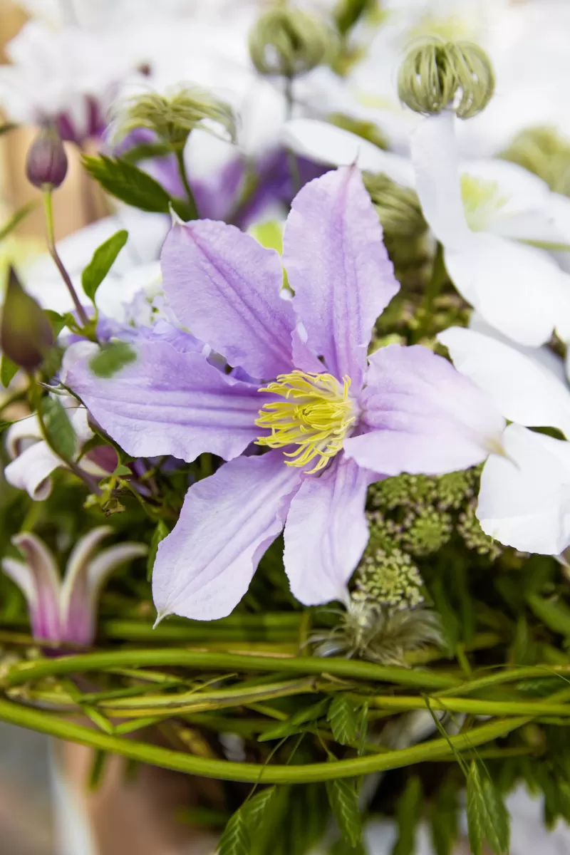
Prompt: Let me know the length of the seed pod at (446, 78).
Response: 2 cm

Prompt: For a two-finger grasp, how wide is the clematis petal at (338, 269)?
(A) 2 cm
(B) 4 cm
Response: A

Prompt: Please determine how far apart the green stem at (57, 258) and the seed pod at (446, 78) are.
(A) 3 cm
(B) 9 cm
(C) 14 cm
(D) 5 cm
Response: B

